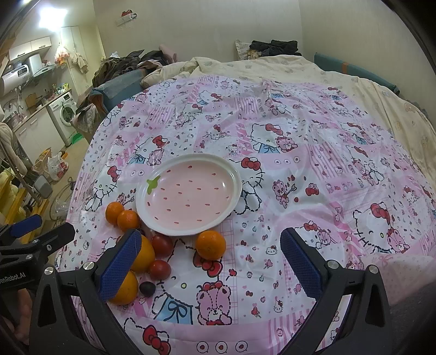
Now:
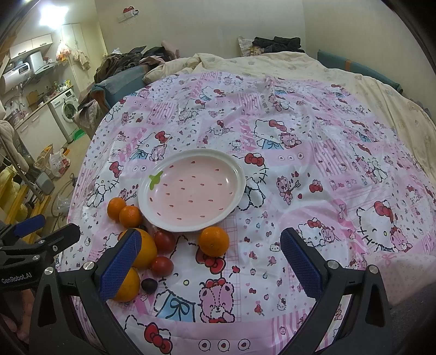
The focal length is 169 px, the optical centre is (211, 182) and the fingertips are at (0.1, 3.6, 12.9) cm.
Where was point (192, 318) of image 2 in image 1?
[189, 320]
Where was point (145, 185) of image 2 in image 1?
[142, 190]
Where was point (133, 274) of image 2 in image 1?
[131, 277]
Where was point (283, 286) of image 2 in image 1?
[279, 288]
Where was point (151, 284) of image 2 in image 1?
[149, 287]
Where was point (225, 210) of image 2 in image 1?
[221, 214]
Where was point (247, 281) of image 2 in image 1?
[243, 284]
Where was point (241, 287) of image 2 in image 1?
[238, 290]
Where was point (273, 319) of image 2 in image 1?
[270, 321]
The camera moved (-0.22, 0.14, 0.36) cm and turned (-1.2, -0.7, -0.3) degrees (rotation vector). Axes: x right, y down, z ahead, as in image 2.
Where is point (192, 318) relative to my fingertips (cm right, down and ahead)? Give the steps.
Match in image 1: (189, 320)
Lens distortion: too large to triangulate
Estimated depth ≈ 15.4 cm
Right of the camera ≈ -2.3 cm
Down from the camera ≈ 16.5 cm
From the fingertips = (right, down, depth) - fingertips = (-2.3, 16.5, 15.4) - (0.1, 3.6, 12.9) = (-2.4, 12.9, 2.5) cm
Between the fingers? no
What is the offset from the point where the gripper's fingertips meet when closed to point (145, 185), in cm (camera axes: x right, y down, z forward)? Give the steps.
Match in image 1: (142, 190)
Lens distortion: small
With the camera's turn undone = (142, 190) rotated by (1.2, 0.7, 0.3) degrees = (144, 186)
Shift in x = 144 - 145 = -1 px, too small to triangulate
Estimated depth ≈ 31.6 cm
Right of the camera ≈ -13.1 cm
Down from the camera ≈ 0.7 cm
From the fingertips = (right, down, depth) - fingertips = (-13.1, 0.7, 31.6) - (0.1, 3.6, 12.9) = (-13.2, -2.9, 18.7) cm
Between the fingers? no
